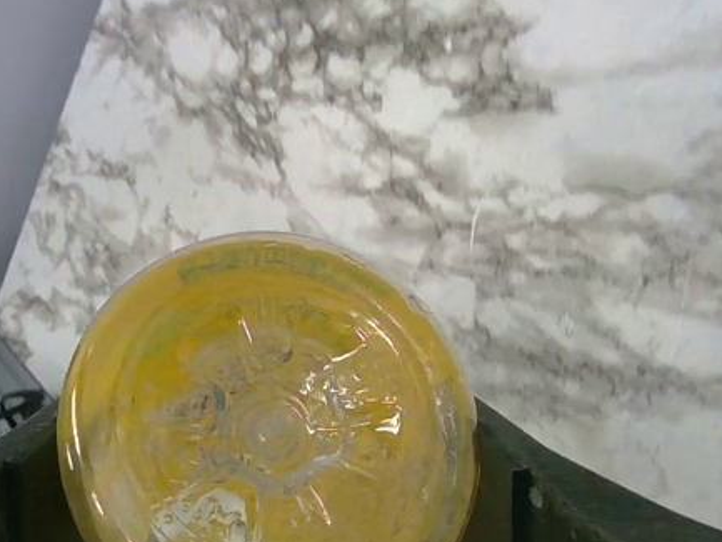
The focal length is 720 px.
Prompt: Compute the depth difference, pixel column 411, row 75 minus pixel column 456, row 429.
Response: 36.0 cm

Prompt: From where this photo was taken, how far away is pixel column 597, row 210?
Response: 37.9 cm

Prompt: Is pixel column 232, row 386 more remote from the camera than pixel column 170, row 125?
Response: no

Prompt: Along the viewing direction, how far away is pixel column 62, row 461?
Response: 10.9 cm

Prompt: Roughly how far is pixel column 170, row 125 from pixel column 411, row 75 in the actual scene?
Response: 25.2 cm

